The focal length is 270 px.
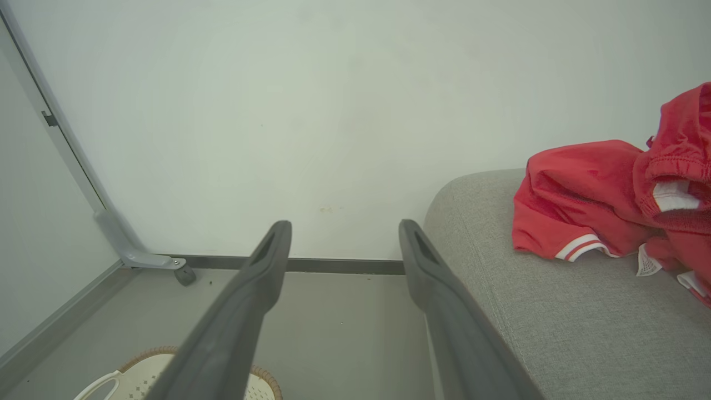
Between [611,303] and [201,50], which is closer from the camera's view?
[611,303]

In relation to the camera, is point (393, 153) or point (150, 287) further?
point (150, 287)

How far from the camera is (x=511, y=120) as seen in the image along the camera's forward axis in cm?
49.9

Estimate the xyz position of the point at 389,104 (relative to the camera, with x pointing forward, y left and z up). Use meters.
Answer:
(0.518, -0.063, 0.222)

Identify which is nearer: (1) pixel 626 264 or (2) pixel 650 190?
(2) pixel 650 190

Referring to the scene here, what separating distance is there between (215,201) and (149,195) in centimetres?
20.0

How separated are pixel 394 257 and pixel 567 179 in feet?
1.599

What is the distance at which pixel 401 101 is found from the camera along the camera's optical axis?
51.1 centimetres

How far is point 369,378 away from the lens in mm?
533

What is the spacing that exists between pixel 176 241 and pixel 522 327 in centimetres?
90.0

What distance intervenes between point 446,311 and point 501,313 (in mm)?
228

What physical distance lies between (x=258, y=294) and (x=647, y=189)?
0.313 m

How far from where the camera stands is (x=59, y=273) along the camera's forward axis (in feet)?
2.114

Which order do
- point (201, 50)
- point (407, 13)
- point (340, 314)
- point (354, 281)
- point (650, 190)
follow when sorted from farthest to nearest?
point (354, 281), point (340, 314), point (201, 50), point (407, 13), point (650, 190)

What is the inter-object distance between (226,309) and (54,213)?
0.912m

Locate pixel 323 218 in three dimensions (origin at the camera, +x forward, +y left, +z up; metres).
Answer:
(0.690, 0.085, 0.005)

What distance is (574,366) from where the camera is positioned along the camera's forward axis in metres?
0.196

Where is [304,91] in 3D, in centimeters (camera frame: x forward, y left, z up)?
(52.7, 10.1, 25.2)

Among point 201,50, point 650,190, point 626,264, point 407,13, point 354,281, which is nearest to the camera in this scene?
point 650,190

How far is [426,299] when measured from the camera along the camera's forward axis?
8.2 centimetres

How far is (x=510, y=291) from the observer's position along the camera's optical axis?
265mm

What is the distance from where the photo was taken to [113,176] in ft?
2.331

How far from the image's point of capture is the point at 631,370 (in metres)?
0.179
